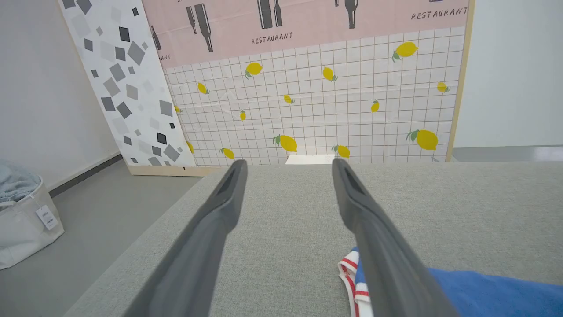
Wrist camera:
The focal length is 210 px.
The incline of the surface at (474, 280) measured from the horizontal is 0°.
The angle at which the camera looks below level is 26°.
